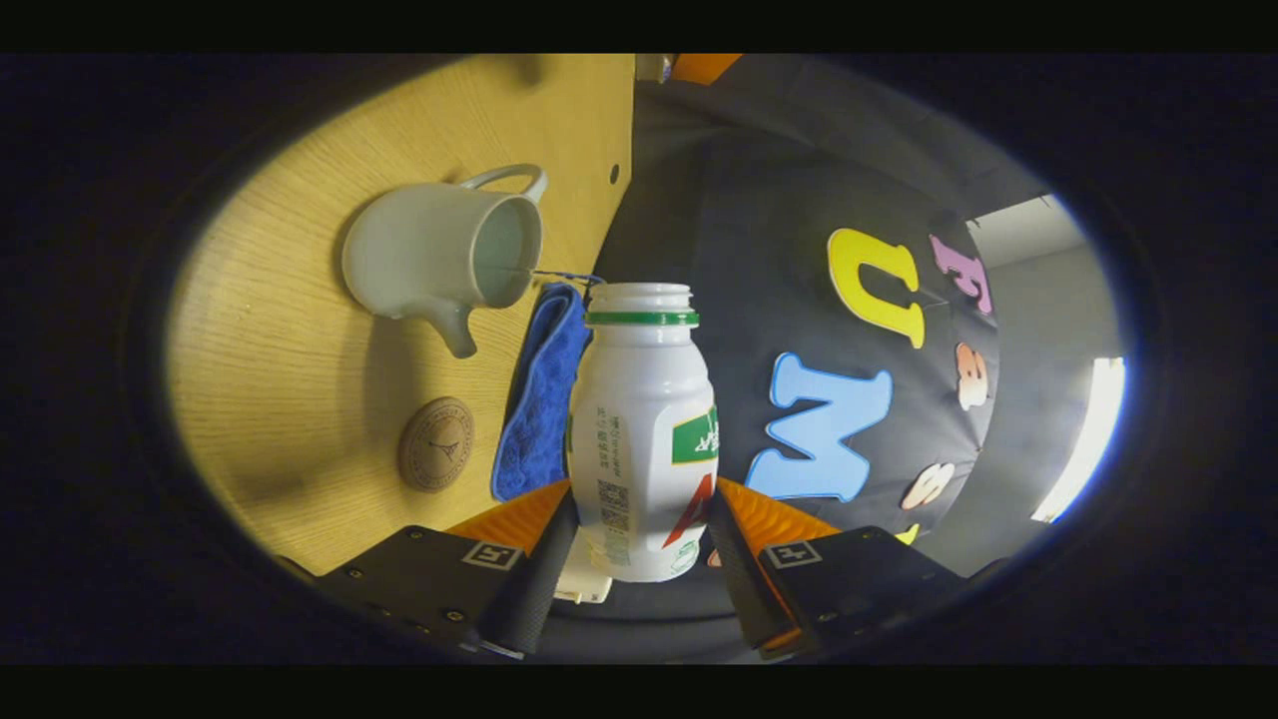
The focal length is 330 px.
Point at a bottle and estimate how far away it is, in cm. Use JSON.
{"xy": [641, 447], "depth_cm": 9.9}
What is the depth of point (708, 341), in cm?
55.6
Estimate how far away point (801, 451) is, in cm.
53.9
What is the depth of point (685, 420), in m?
0.101
